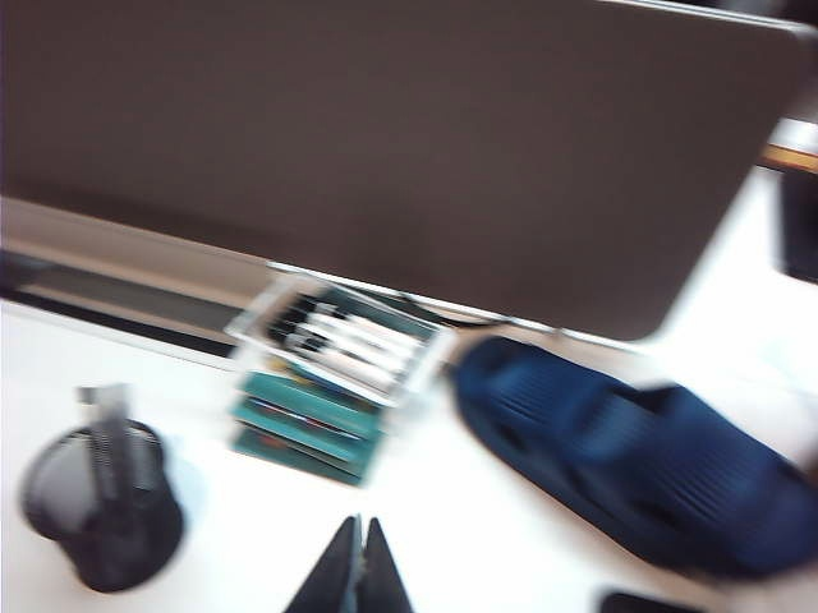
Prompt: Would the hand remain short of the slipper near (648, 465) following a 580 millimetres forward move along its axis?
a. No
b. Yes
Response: a

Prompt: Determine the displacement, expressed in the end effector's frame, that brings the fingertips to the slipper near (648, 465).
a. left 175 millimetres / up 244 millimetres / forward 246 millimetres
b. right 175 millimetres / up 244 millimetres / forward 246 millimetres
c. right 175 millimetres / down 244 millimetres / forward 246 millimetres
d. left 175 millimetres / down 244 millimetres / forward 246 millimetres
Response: c

